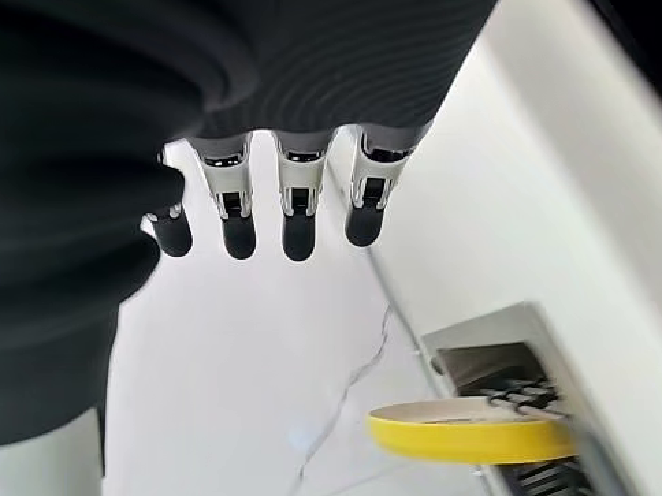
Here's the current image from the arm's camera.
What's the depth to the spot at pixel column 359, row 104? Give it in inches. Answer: It's 3.7 inches away.
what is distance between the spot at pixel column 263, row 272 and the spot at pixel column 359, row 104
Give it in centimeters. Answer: Estimated: 66.6 centimeters.
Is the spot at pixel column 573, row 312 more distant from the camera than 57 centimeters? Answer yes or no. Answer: no
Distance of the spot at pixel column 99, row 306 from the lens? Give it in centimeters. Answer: Its depth is about 5.7 centimeters.
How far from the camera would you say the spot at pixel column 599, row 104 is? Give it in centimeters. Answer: Estimated at 20.7 centimeters.
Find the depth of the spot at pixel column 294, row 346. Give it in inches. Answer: Maybe 28.1 inches.
